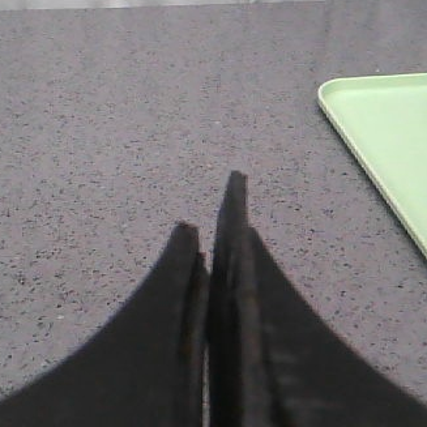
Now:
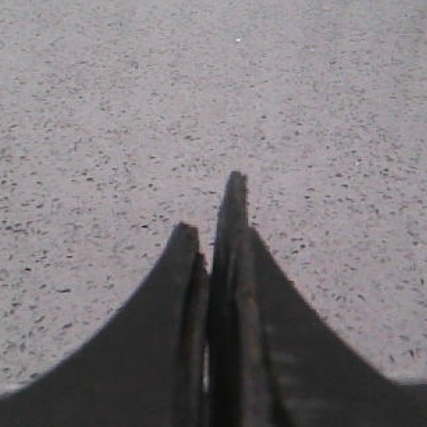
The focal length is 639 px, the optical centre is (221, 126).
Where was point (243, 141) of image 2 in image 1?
hidden
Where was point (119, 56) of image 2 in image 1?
[4, 267]
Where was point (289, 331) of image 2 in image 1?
on the gripper
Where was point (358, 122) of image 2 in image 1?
hidden
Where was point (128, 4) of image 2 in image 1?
[15, 178]
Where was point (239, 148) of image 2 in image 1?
hidden
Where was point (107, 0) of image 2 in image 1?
out of view
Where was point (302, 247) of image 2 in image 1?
out of view
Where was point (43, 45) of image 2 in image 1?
out of view
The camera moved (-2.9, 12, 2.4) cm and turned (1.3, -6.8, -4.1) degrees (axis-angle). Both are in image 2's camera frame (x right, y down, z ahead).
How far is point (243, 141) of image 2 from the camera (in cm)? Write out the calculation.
Same point in image 1: hidden, so can't triangulate
Estimated depth ≈ 27.8 cm
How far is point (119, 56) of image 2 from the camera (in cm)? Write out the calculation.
Same point in image 1: (4, 267)
Lens distortion: small
With the camera's turn undone = (4, 267) rotated by (-1.3, 6.8, 4.1) degrees = (75, 265)
Parallax in y = 265 - 56 = 209 px
Pixels from centre = 265 - 126 = 139 px
Depth = (focal length × move down - pixels from centre × move ahead) / parallax = (639 × 12 - 139 × 2.4) / 209 = (7668 - 333.6) / 209 = 7334.4 / 209 = 35.1 cm
